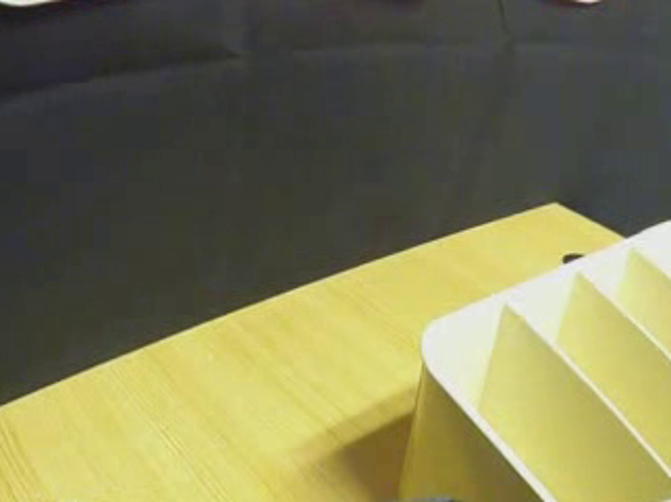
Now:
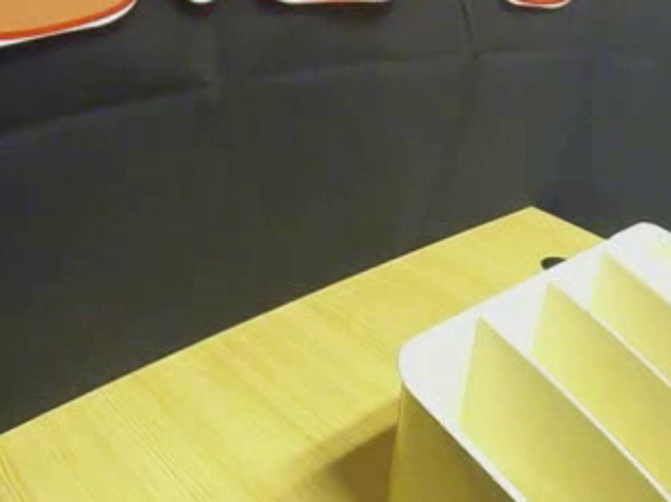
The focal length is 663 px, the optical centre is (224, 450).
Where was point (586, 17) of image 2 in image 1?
[621, 14]
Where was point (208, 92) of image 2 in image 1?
[235, 63]
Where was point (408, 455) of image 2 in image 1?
[423, 440]
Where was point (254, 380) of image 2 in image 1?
[266, 361]
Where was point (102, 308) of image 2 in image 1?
[115, 280]
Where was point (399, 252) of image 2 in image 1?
[420, 239]
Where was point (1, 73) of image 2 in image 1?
[22, 33]
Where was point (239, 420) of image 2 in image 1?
[249, 400]
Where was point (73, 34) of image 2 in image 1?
out of view
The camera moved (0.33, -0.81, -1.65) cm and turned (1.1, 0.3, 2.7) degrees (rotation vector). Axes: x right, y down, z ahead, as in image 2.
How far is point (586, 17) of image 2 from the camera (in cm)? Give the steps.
In image 1: (621, 14)
Lens distortion: too large to triangulate
Estimated depth: about 53.8 cm
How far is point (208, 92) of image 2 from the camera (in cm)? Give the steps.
In image 1: (235, 63)
Lens distortion: too large to triangulate
Estimated depth: about 45.6 cm
